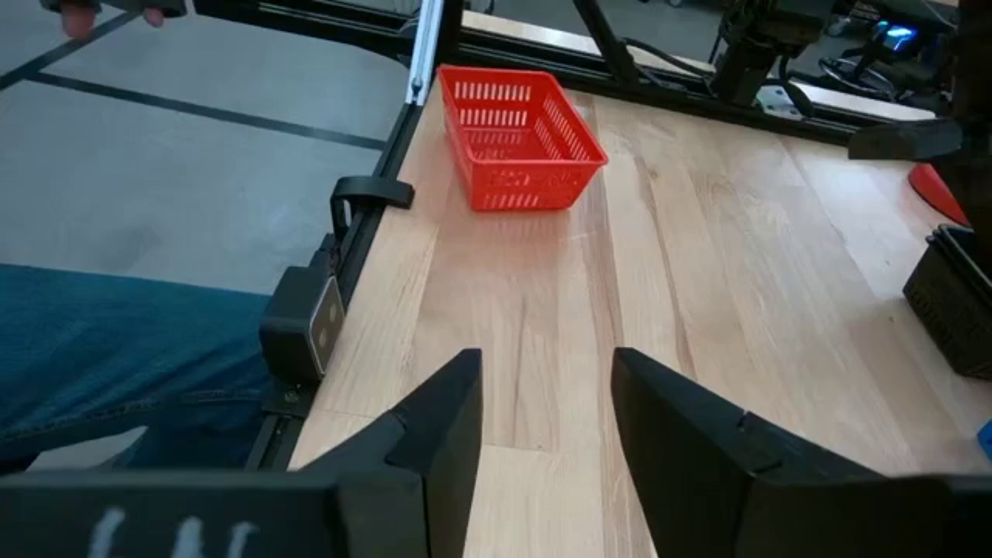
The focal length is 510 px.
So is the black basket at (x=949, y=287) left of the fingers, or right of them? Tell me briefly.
Right, I think.
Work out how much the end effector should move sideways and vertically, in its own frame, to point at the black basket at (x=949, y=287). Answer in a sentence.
Go 32.8 centimeters right and 8.1 centimeters down.
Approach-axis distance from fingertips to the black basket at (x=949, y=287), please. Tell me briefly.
About 25.6 centimeters, forward only.
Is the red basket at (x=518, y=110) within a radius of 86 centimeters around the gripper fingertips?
yes
